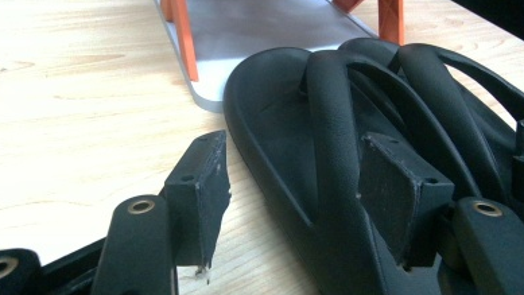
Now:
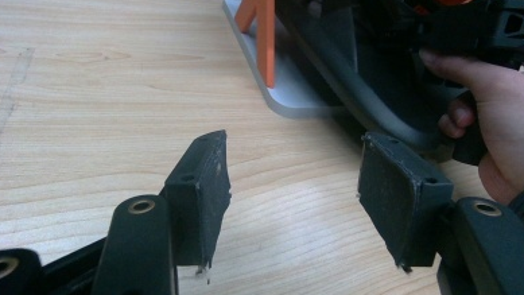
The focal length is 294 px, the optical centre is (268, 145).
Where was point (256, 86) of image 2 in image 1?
[183, 81]
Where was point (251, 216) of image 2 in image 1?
hidden
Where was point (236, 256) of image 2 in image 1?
hidden
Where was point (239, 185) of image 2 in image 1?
hidden
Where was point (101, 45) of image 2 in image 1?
out of view
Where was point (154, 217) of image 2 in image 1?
on the gripper
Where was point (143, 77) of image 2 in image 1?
[48, 87]
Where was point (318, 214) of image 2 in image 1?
[246, 221]
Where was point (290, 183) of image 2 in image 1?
hidden
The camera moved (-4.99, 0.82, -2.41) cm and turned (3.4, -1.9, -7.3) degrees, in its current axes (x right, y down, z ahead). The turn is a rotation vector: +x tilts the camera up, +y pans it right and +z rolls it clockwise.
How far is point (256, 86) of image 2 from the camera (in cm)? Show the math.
Same point in image 1: (183, 81)
Lens distortion: small
Corrected for the turn = (183, 81) rotated by (-3.4, 1.9, 7.3) degrees = (202, 90)
Parallax in x = 202 - 256 = -54 px
Pixels from centre = 202 - 268 = -66 px
Depth = (focal length × move right - pixels from centre × move ahead) / parallax = (294 × (-4.99) - (-66) × (-2.41)) / (-54) = (-1467.06 - 159.06) / (-54) = -1626.12 / (-54) = 30.1 cm
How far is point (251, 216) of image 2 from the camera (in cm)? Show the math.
Same point in image 1: hidden, so can't triangulate
Depth by eye ≈ 19.4 cm
